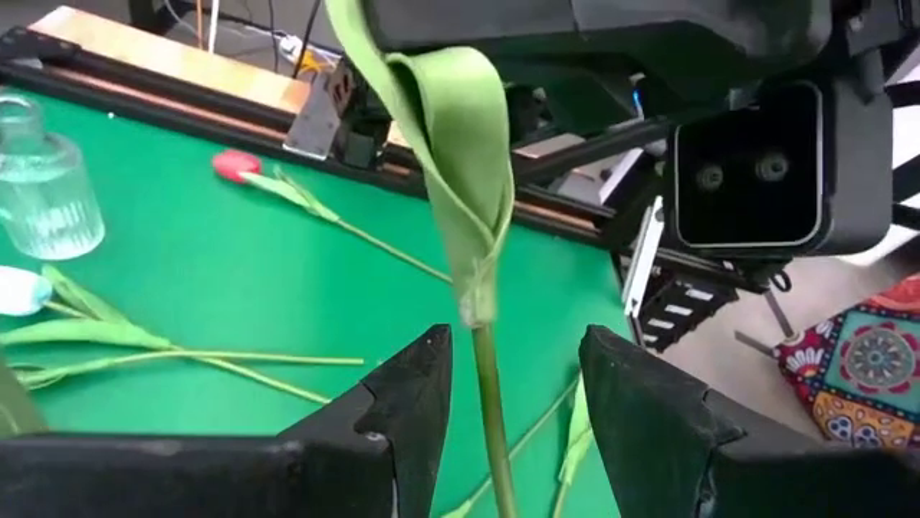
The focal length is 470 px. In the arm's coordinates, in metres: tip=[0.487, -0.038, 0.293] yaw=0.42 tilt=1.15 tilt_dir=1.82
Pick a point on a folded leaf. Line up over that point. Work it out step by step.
Folded leaf: at (463, 137)
Spot straight below the gripper: below the image
Error right in the image ≈ -0.028 m
Error up in the image ≈ 0.005 m
Image right, in the arm's axes = (cos(yaw), sin(yaw)) = (cos(0.42), sin(0.42)) = (0.913, 0.408)
Image up, in the arm's axes = (-sin(yaw), cos(yaw)) = (-0.408, 0.913)
Move = error right × image right + error up × image up = -0.028 × (0.913, 0.408) + 0.005 × (-0.408, 0.913) = (-0.028, -0.007) m
New position = tip + move = (0.487, -0.038) + (-0.028, -0.007) = (0.459, -0.045) m
Length of the move = √((-0.028)² + (-0.007)²) = 0.029 m
Lined up before the move (within 0.02 m)? 0.029 ≥ 0.02, so no
